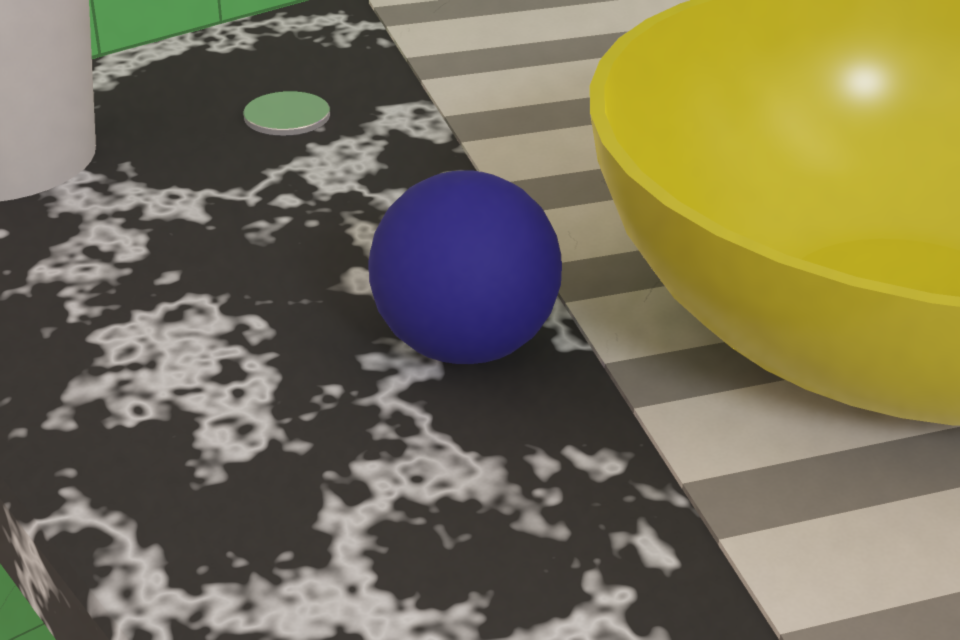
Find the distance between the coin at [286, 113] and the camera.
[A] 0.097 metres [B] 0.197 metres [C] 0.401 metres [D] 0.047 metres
C
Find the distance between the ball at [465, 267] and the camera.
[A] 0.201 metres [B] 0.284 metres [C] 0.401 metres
B
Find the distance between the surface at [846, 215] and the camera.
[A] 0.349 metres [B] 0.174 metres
A
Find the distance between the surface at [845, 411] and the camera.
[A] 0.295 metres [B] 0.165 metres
A
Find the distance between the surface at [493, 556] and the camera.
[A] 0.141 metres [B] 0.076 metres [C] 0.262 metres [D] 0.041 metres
C
